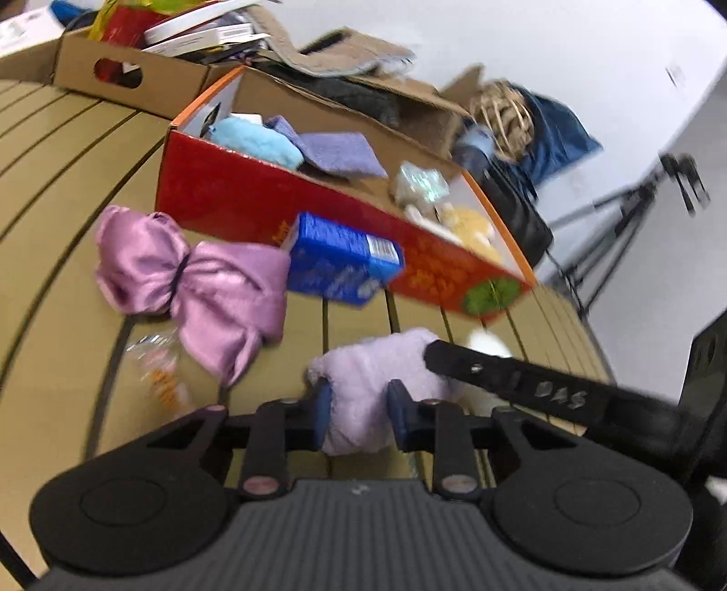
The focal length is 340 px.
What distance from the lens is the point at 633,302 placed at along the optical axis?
168.7cm

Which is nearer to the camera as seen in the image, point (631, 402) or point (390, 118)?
point (631, 402)

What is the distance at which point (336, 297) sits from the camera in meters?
0.230

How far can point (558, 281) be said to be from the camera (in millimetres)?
963

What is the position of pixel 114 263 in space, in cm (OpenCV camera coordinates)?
(-11.6, -1.9, 12.8)

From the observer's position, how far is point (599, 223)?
3.608ft

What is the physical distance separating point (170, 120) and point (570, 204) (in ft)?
4.161

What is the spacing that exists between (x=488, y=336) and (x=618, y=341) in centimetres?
218.6

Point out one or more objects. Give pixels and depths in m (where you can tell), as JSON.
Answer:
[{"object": "lilac fleece cloth", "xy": [373, 387], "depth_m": 0.149}, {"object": "slatted worktop", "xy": [55, 191]}]

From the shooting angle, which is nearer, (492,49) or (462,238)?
(462,238)

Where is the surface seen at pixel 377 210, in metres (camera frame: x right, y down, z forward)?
(0.010, -0.058, 0.208)

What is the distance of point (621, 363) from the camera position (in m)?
1.694

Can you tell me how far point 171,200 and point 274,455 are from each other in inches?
7.18

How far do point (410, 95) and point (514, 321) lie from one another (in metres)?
0.341

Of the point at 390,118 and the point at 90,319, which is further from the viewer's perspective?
the point at 390,118

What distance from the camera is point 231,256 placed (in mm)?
155

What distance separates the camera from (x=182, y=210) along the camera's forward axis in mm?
192

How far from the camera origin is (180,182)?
0.176 m
